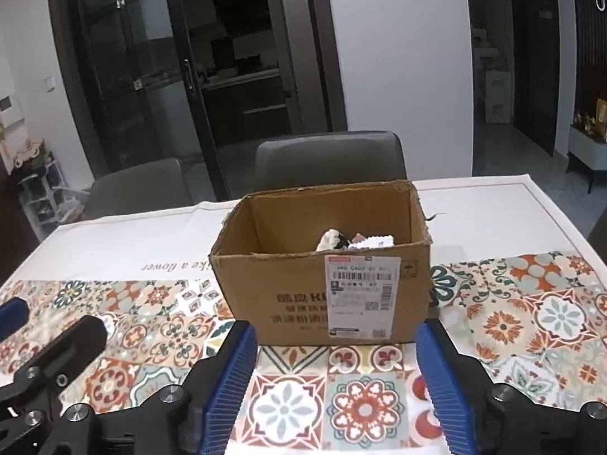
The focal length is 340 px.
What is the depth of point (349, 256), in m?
0.329
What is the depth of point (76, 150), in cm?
160.3
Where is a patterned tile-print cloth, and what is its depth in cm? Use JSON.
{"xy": [539, 318], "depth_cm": 39.2}
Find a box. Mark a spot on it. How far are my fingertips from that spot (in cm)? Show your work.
Where the fingertips would meet: at (338, 330), depth ≈ 12.9 cm
Box: at (267, 263), depth ≈ 34.3 cm
Forward = object depth − fingertip depth = 34.3 − 12.9 = 21.4 cm
Right of the fingertips ≈ -7.0 cm
Down from the fingertips ≈ -0.9 cm
Straight-line distance = √(forward² + right² + down²) = √(21.4² + (-7.0)² + (-0.9)²) = 22.5 cm
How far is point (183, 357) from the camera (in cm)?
42.3
